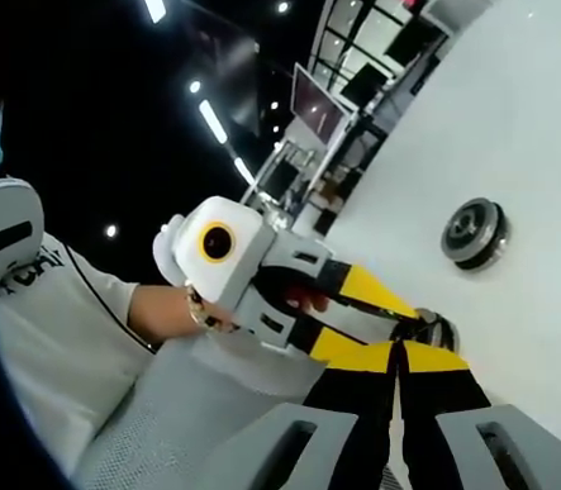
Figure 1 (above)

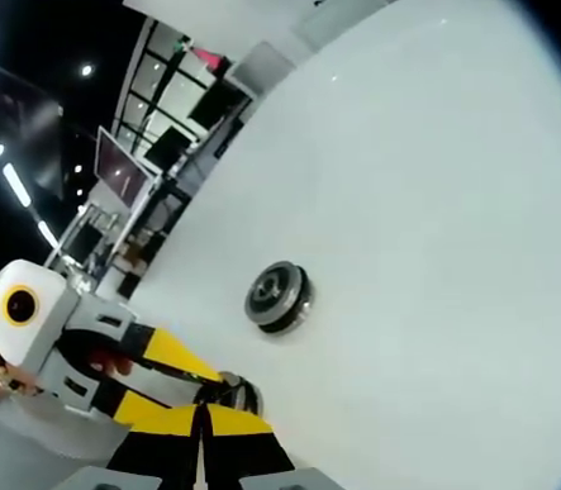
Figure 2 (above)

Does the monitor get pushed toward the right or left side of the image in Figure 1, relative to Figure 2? right
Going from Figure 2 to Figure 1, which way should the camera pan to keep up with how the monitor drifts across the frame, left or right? right
